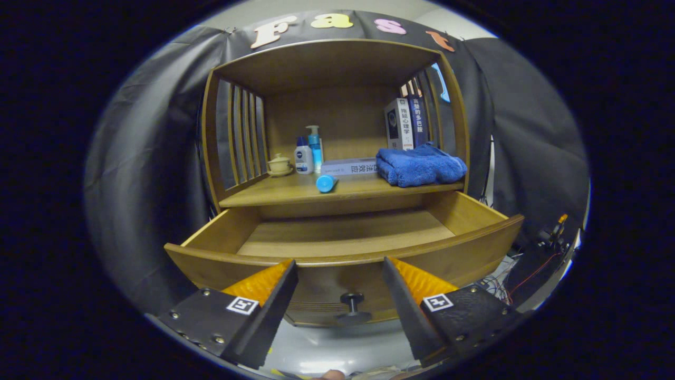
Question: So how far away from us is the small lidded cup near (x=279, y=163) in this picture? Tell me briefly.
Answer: The estimated depth of the small lidded cup near (x=279, y=163) from the camera is 52.3 cm.

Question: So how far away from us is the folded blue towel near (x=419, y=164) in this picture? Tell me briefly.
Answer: The estimated depth of the folded blue towel near (x=419, y=164) from the camera is 28.7 cm.

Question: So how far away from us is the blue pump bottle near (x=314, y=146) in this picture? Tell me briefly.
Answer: The estimated depth of the blue pump bottle near (x=314, y=146) from the camera is 53.2 cm.

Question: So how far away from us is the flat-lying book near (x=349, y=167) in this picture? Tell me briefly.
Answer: The estimated depth of the flat-lying book near (x=349, y=167) from the camera is 47.1 cm.

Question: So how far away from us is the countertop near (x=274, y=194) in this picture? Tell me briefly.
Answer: The estimated depth of the countertop near (x=274, y=194) from the camera is 34.0 cm.

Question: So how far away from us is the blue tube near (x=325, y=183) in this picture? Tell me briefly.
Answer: The estimated depth of the blue tube near (x=325, y=183) from the camera is 31.0 cm.

